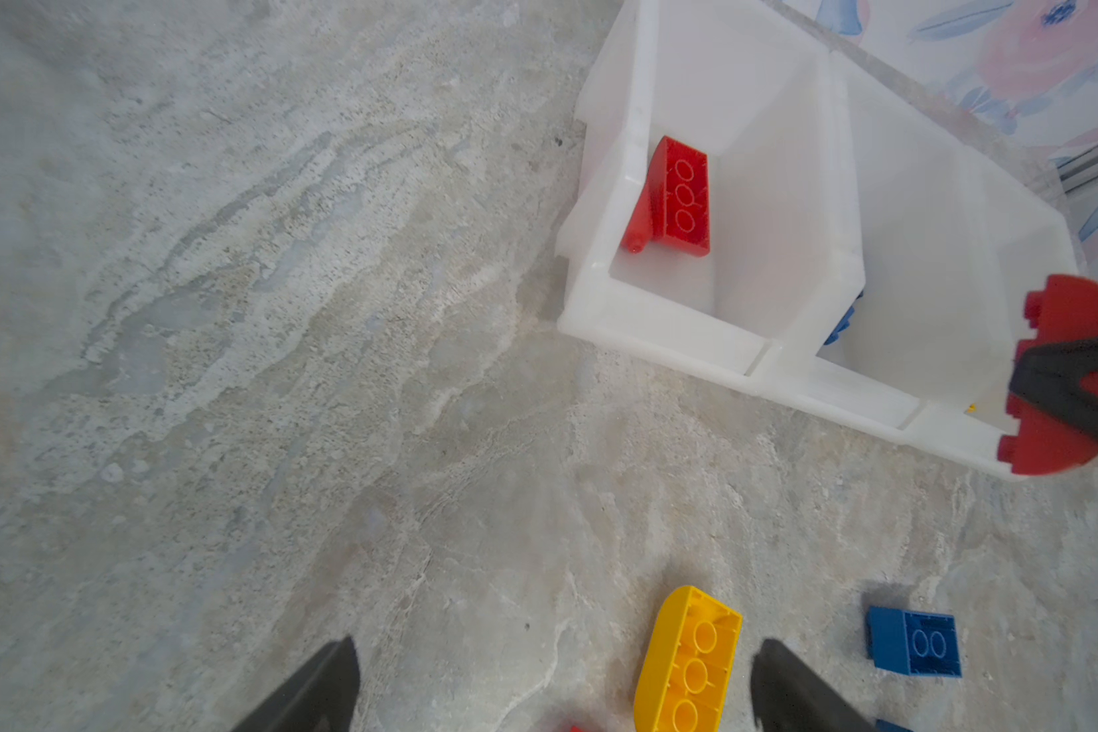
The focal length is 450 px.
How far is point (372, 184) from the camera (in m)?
0.215
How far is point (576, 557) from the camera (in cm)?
21.2
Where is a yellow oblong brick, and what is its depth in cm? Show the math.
Position in the image: (681, 692)
Opposite edges: (643, 669), (726, 687)
Span in the image = √((726 − 643)² + (687 − 669)²) = 85 px
Actual span ≈ 3.9 cm
Distance from the camera = focal length × actual span / span in the image = 450 × 3.9 / 85 = 20.6 cm
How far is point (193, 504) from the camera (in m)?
0.162
